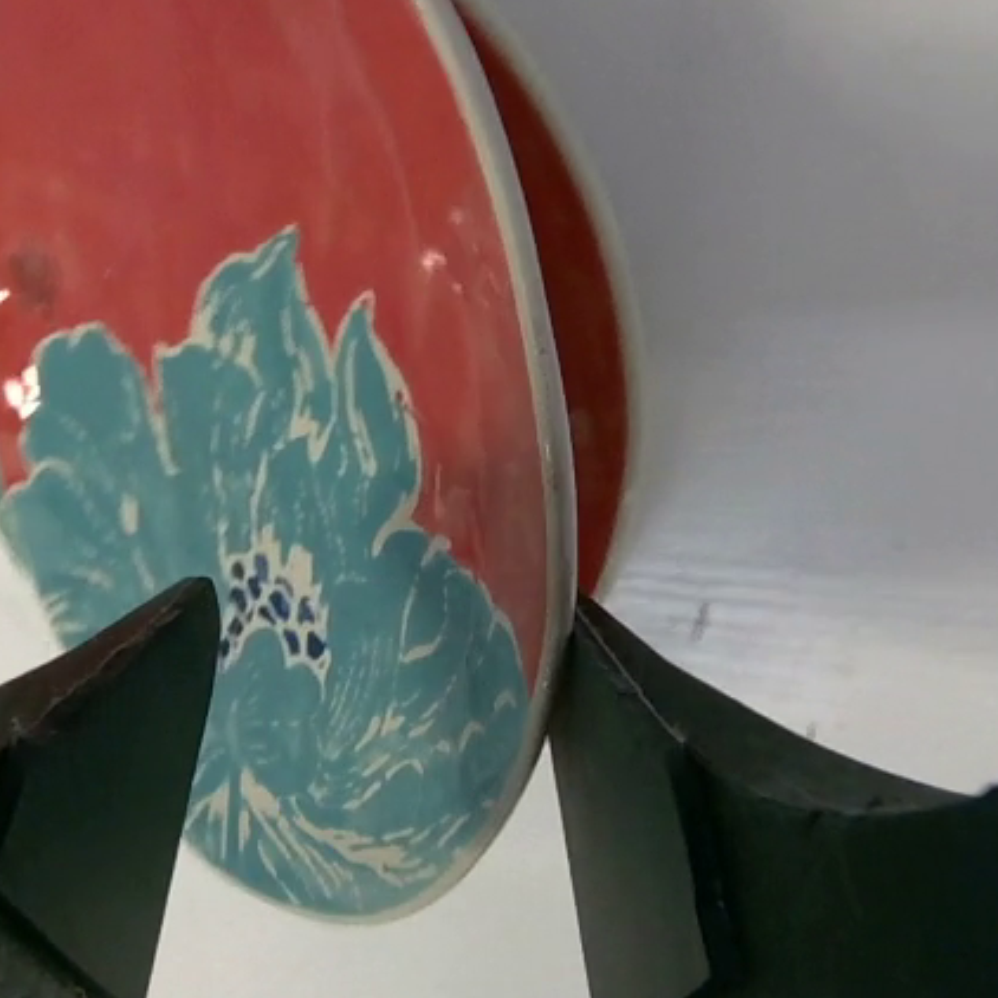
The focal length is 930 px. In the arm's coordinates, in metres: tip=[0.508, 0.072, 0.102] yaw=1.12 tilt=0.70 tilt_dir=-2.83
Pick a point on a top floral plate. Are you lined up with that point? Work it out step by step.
Top floral plate: at (228, 396)
Where the gripper would land if lowered straight down: (422, 564)
Offset right in the picture ≈ -0.059 m
Offset up in the picture ≈ 0.016 m
Picture right, in the arm's axes = (cos(yaw), sin(yaw)) = (cos(1.12), sin(1.12)) = (0.436, 0.900)
Picture up, in the arm's axes = (-sin(yaw), cos(yaw)) = (-0.900, 0.436)
Move = offset right × picture right + offset up × picture up = -0.059 × (0.436, 0.900) + 0.016 × (-0.900, 0.436) = (-0.040, -0.046) m
Target = tip + move = (0.508, 0.072) + (-0.040, -0.046) = (0.468, 0.026) m
Distance to move = √((-0.040)² + (-0.046)²) = 0.061 m
Lined up (within 0.02 m)? 0.061 ≥ 0.02, so no
